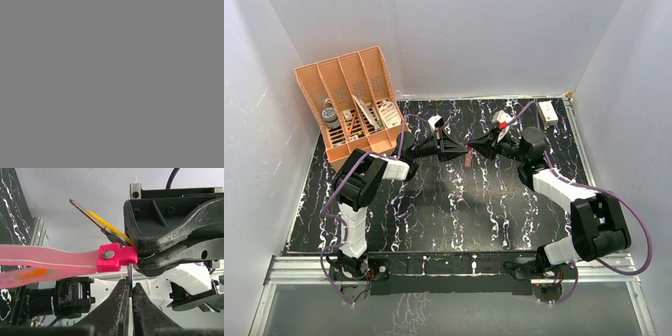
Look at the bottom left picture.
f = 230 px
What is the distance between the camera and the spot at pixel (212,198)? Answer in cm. 19.5 cm
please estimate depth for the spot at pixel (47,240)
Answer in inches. 30.2 in
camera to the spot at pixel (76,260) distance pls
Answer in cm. 12.9 cm
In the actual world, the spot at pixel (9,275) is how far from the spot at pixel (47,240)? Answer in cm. 65.7 cm
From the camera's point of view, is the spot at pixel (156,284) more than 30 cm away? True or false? True
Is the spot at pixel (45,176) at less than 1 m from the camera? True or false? True
